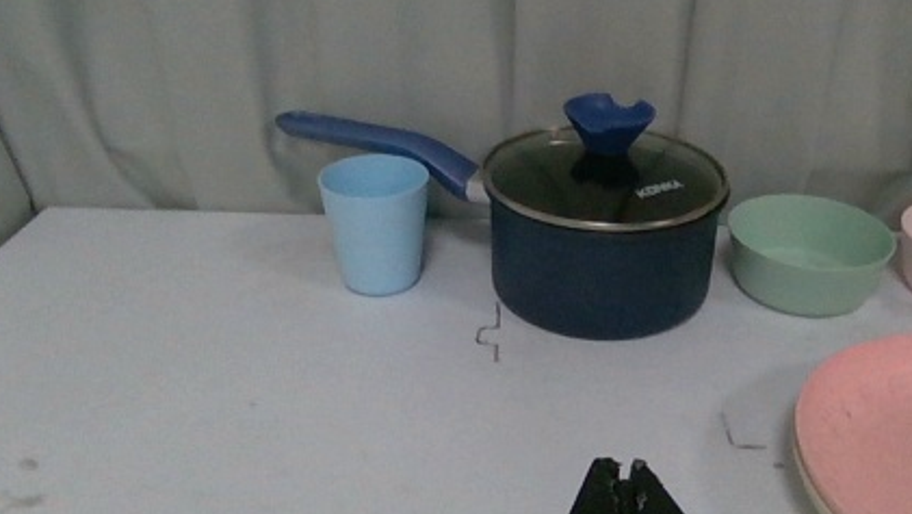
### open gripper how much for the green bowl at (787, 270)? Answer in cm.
12cm

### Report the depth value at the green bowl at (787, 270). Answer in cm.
59cm

